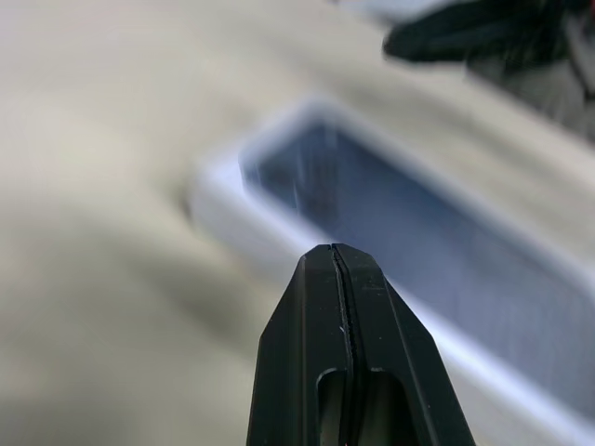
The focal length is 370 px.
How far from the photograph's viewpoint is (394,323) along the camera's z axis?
0.064 m

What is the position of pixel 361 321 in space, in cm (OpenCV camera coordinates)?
(1.1, 1.7, 6.3)

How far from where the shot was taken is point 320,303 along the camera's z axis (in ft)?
0.220

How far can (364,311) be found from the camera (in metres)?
0.065

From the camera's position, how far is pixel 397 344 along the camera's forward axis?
0.061m

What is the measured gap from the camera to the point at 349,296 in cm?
6.9

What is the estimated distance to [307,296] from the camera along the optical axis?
0.068 meters

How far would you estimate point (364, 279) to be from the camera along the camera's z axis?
73 mm

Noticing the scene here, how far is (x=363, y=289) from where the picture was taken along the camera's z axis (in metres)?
0.070

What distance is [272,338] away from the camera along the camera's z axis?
6.4cm

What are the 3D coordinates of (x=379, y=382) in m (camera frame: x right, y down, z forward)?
(0.013, 0.025, 0.057)

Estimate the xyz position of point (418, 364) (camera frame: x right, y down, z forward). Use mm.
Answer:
(20, 23, 59)
